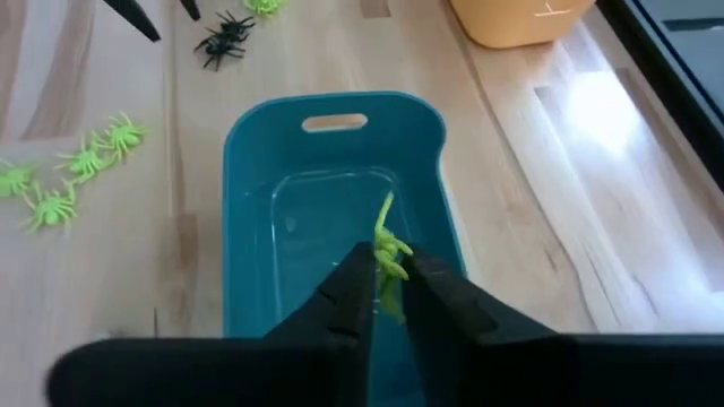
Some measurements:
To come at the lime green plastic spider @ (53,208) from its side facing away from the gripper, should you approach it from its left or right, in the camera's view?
Left

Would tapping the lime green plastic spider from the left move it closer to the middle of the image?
Yes

